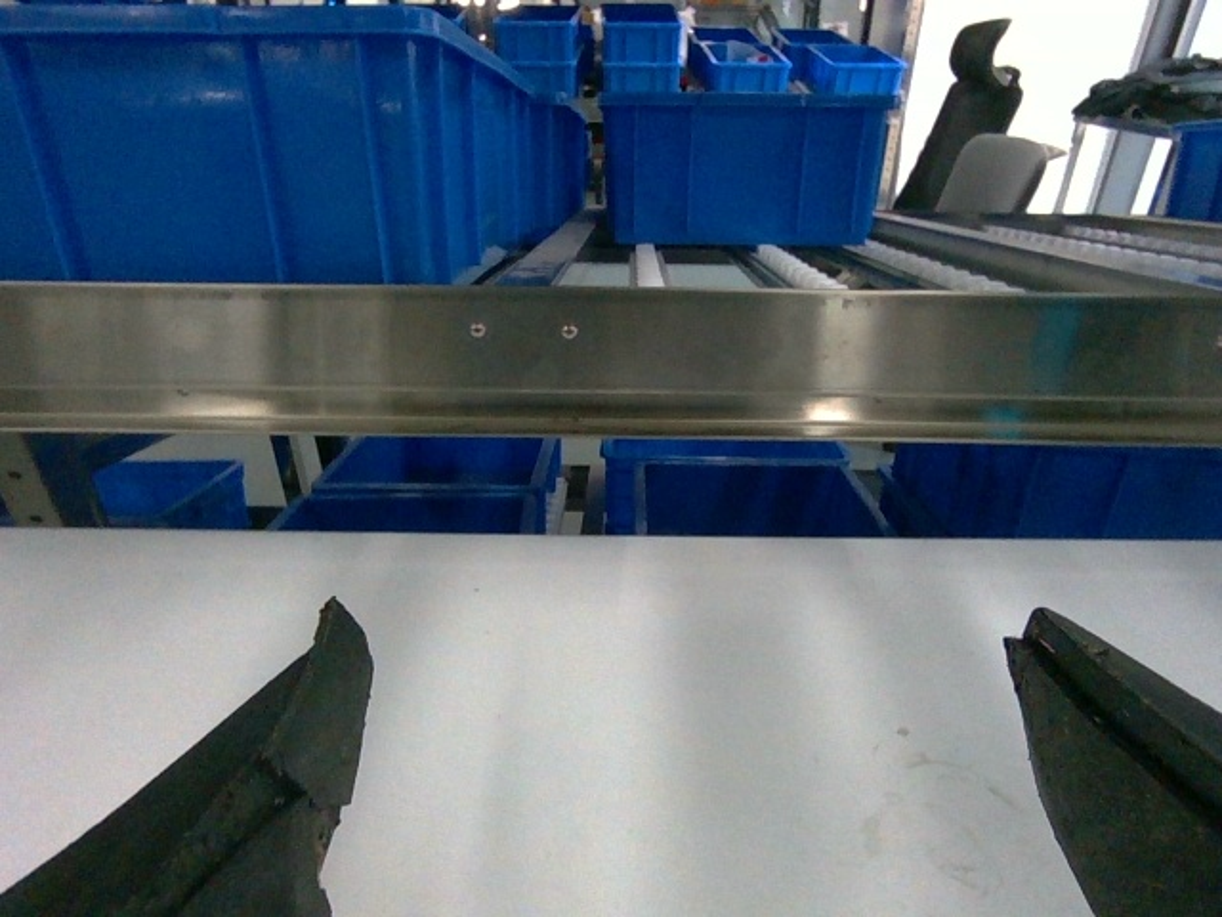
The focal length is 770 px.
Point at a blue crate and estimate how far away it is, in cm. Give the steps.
Pixel: (690, 182)
Endpoints: (605, 167), (878, 170)
Apparent size = √((878 - 605)² + (170 - 167)²) = 273 px
True size ≈ 32.5 cm
Depth = focal length · true size / apparent size = 770 · 32.5 / 273 = 91.7 cm
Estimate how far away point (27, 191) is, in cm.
46.3
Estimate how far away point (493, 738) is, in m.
0.41
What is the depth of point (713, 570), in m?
0.54
